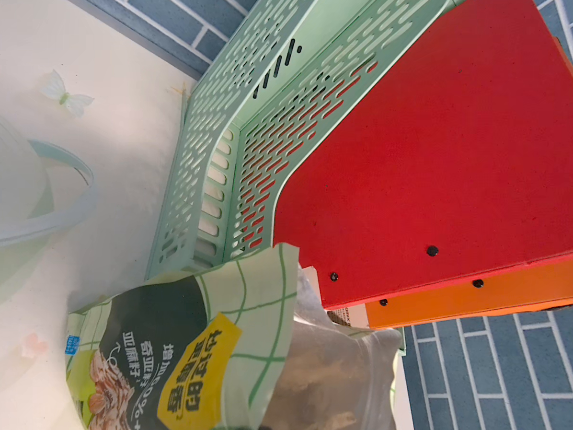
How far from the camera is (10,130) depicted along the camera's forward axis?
0.258 m

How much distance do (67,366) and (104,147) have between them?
19.6cm

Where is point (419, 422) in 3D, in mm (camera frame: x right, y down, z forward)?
(242, 359, 588)

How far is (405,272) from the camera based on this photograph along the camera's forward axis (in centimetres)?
27.5

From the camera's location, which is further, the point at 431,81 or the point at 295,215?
the point at 295,215

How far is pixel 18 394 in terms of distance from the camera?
0.652 feet

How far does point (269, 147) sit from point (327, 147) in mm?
68

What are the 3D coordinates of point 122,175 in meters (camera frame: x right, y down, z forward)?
(-0.169, -0.037, 0.317)

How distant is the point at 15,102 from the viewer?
0.268m

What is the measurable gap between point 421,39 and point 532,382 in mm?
486

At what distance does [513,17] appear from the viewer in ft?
0.963

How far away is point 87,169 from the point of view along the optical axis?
11.53 inches

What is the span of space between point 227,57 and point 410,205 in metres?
0.235

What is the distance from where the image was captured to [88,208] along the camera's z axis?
28.0 centimetres

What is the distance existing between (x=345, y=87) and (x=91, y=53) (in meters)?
0.268

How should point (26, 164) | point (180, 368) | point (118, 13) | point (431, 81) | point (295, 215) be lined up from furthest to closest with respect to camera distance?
1. point (118, 13)
2. point (295, 215)
3. point (431, 81)
4. point (26, 164)
5. point (180, 368)

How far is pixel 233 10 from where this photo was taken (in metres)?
0.410

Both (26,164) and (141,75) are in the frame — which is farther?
(141,75)

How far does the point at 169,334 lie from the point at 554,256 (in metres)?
0.241

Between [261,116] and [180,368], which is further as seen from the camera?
[261,116]

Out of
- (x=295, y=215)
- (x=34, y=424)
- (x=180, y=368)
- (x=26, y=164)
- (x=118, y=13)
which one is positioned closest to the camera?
(x=180, y=368)

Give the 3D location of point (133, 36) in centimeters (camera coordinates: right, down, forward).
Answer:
(-18.6, -19.8, 39.0)

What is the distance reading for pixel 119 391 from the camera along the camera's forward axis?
0.478 ft
